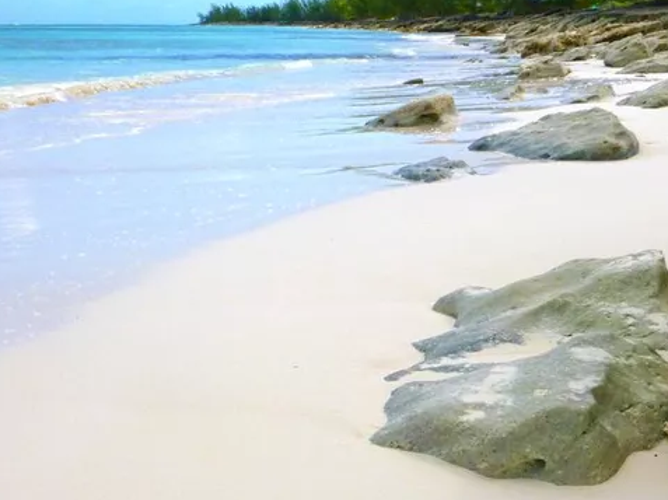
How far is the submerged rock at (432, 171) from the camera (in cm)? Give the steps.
Edges: (399, 178), (466, 162)
Real span ~ 34.9 cm
Apparent span = sqrt((466 - 399)**2 + (178 - 162)**2) = 69 px
Focal length ~ 890 px
Distance from the camera = focal length * real span / apparent span = 890 * 34.9 / 69 = 450.2 cm
